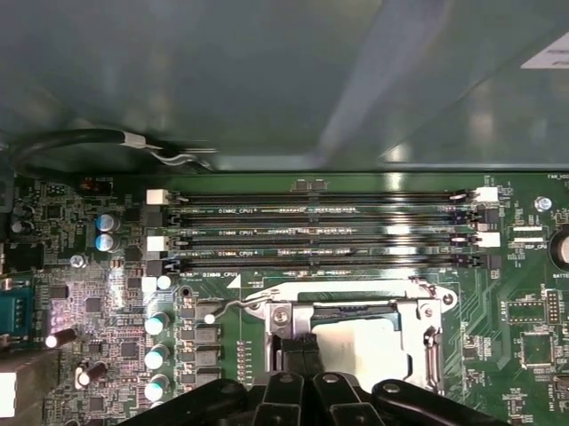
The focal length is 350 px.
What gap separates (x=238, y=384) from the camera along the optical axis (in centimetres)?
10.0

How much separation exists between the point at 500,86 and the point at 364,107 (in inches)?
1.30

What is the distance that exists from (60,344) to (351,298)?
13.2 cm

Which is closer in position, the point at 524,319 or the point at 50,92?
the point at 50,92

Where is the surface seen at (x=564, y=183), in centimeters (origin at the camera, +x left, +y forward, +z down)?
(-14.5, 17.9, -1.7)

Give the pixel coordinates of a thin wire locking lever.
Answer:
[220, 311]

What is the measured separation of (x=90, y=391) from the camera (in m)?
0.16

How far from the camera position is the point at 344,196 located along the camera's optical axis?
171 millimetres

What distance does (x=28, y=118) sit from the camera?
0.328 ft

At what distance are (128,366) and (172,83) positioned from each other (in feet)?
0.44

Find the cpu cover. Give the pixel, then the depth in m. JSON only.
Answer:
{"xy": [426, 311], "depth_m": 0.165}

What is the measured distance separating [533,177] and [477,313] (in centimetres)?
7.5

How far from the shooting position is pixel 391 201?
0.17 meters

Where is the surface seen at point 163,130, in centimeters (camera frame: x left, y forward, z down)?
(4.2, 12.3, -3.0)

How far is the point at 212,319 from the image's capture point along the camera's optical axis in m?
0.16

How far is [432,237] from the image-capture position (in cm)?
17.1

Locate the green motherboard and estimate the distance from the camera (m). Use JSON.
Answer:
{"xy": [107, 266], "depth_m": 0.165}

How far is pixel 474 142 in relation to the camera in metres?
0.13

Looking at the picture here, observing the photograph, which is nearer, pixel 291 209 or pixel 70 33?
pixel 70 33

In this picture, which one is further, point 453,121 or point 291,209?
point 291,209
